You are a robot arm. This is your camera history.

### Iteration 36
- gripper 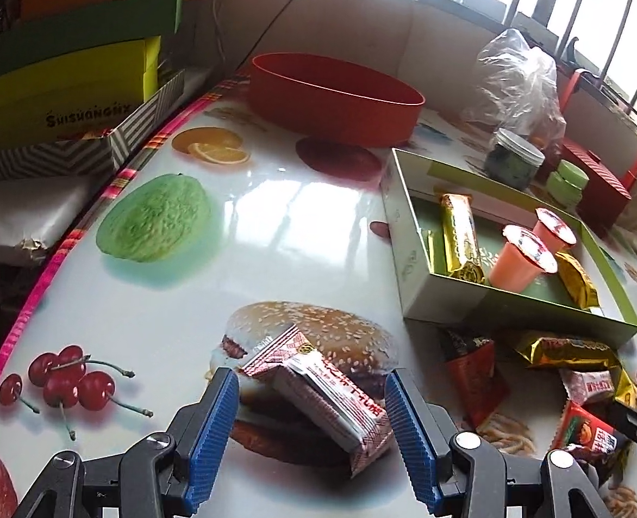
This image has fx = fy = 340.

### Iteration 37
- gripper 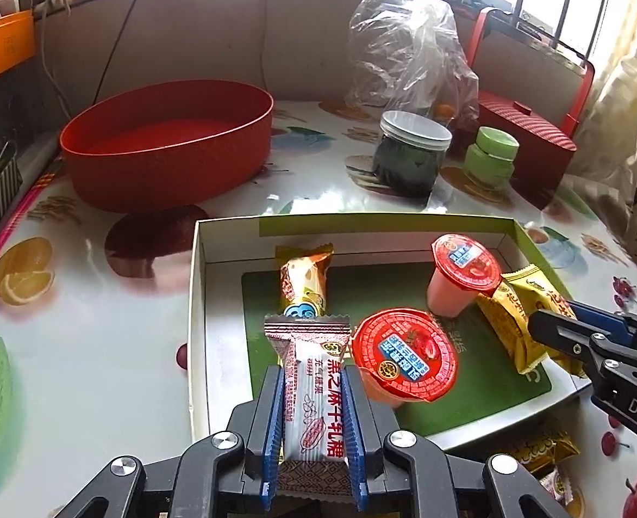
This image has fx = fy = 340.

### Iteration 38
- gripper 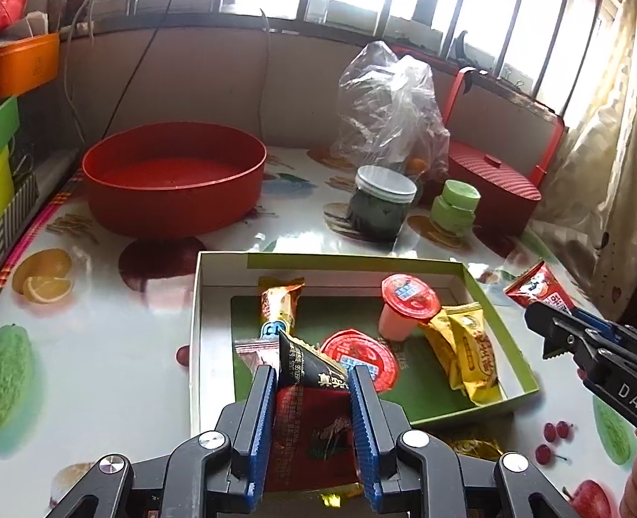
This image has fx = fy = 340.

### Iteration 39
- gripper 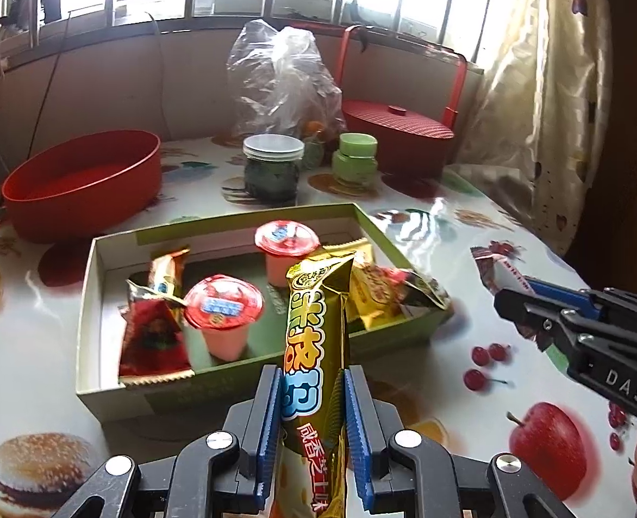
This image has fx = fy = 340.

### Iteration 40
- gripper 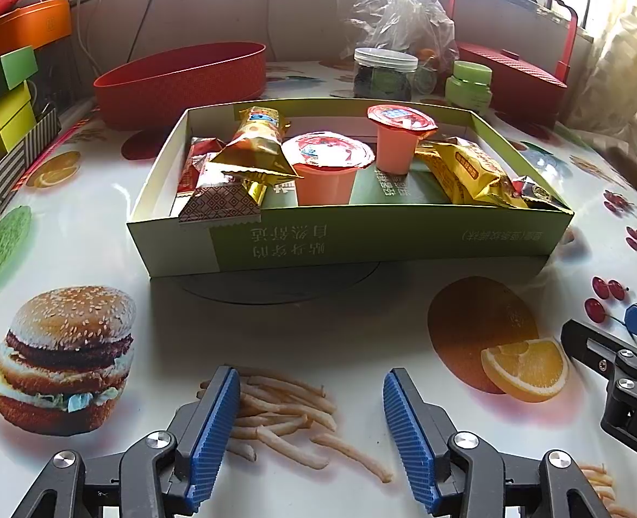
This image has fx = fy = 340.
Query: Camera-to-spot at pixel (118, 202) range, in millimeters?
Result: 202 mm
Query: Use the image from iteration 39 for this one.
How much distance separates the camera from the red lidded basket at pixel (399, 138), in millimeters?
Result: 470 mm
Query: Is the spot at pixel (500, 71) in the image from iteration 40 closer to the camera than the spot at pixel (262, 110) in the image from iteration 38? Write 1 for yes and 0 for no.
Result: 1
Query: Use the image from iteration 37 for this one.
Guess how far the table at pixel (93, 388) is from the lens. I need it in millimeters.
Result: 137 mm
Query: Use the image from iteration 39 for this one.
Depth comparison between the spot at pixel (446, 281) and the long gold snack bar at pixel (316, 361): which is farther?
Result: The spot at pixel (446, 281)
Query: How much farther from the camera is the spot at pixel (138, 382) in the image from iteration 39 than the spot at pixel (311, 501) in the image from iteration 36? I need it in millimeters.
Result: 29 mm
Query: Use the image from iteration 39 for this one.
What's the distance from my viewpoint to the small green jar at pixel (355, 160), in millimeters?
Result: 419 mm
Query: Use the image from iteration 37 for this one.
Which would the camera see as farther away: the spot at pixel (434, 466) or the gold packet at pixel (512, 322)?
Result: The gold packet at pixel (512, 322)
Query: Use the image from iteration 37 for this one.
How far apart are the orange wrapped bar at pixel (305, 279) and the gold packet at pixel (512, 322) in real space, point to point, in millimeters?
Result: 131 mm
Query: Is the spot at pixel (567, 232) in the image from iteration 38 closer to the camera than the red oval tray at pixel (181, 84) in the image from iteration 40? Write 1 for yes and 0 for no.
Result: 0
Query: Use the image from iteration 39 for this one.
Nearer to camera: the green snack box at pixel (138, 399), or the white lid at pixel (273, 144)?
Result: The green snack box
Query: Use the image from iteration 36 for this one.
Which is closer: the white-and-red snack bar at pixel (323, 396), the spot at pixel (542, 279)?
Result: The white-and-red snack bar at pixel (323, 396)
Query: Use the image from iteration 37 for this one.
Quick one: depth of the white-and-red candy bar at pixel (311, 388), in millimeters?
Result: 106 mm
